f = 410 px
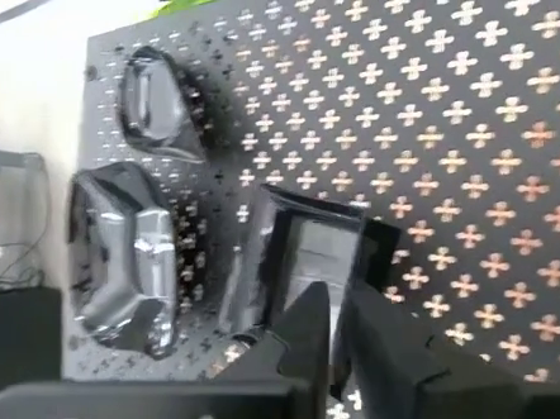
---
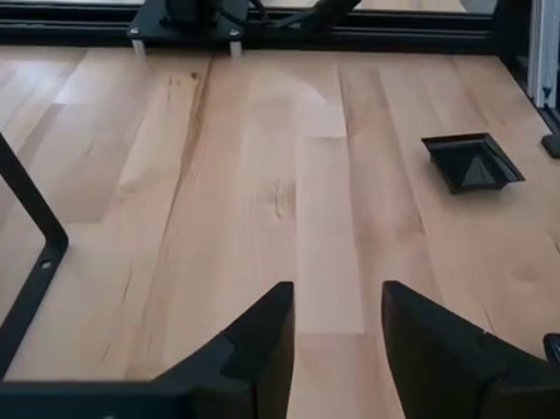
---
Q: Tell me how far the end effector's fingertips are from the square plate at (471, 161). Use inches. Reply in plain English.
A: Looks like 10.4 in.
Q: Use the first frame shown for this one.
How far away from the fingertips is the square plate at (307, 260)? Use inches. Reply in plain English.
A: roughly 1.9 in
